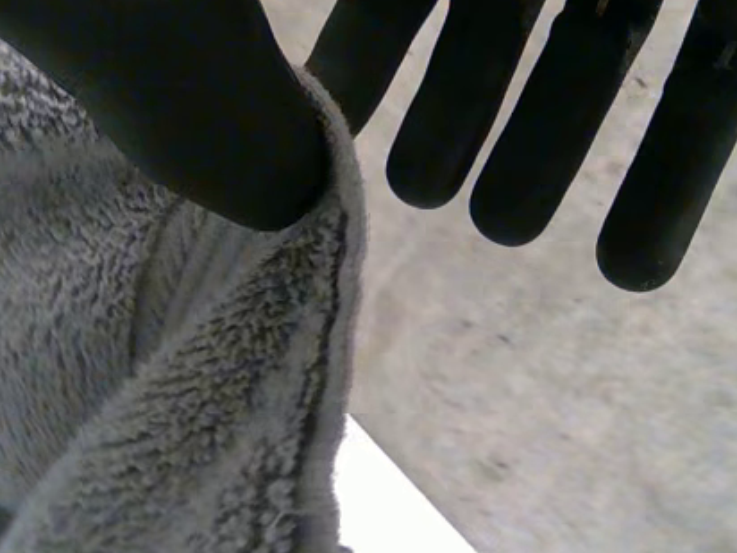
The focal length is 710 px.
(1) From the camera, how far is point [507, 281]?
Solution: 663 millimetres
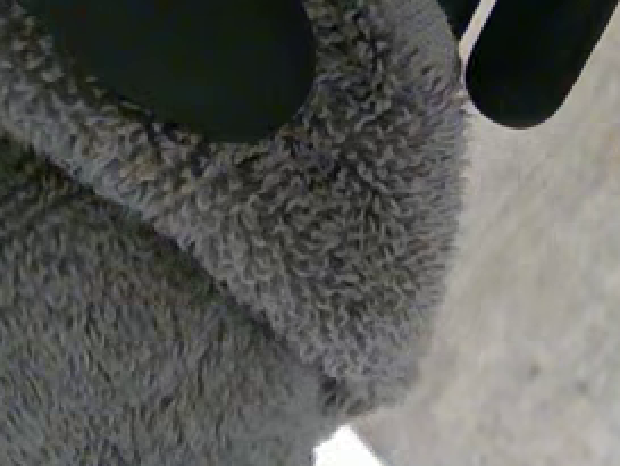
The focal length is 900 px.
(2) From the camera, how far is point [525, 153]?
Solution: 730 millimetres
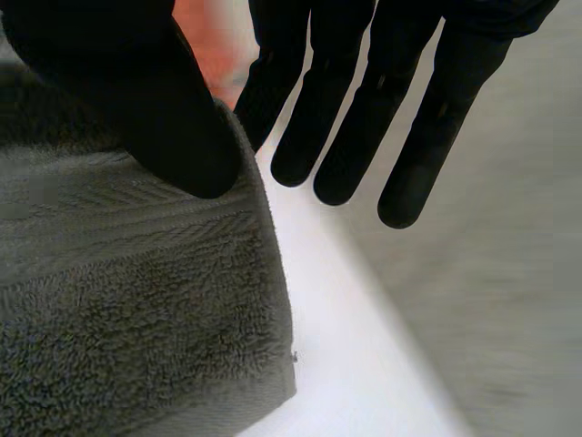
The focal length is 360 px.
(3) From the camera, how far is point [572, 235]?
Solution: 427 millimetres
